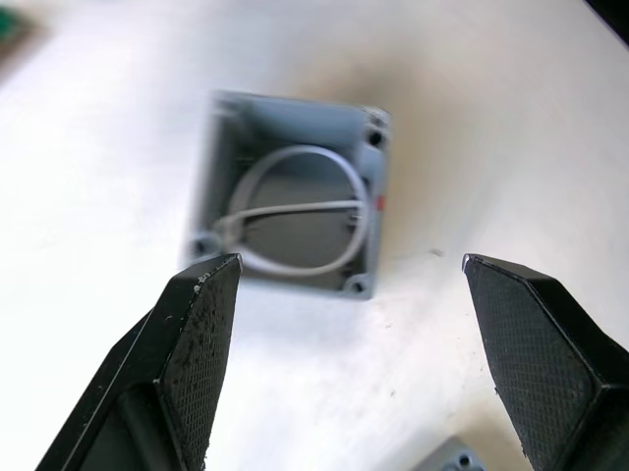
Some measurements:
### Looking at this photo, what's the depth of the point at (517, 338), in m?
0.08 metres

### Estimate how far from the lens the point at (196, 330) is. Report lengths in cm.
7 centimetres

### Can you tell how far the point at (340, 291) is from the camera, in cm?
16 centimetres

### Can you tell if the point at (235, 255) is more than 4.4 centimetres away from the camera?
yes

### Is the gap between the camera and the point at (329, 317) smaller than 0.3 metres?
yes

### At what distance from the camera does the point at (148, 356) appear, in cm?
6 centimetres

